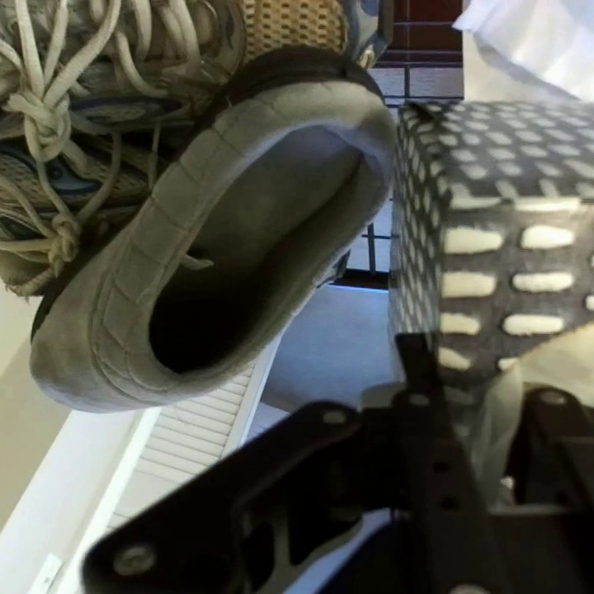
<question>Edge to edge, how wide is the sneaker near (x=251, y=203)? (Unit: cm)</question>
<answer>Looks like 8.7 cm.</answer>
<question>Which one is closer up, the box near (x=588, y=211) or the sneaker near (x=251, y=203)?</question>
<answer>Looks like the box.</answer>
